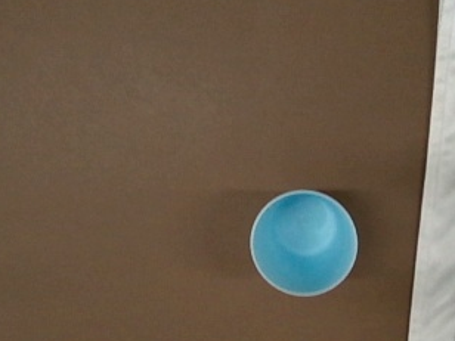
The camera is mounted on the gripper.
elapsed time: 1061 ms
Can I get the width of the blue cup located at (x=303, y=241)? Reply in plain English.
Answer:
That'd be about 8.5cm.
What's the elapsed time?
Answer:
1061 ms
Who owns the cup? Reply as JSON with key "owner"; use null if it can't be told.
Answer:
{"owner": null}
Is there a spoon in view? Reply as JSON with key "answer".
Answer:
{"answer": "no"}
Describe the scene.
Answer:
A round, light blue cup with a pale rim is seen from above on a plain brown surface. It looks empty. A strip of white or light grey material runs along the right edge of the view.
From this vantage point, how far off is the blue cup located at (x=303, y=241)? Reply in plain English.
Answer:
The blue cup located at (x=303, y=241) sits about 48.4cm away.
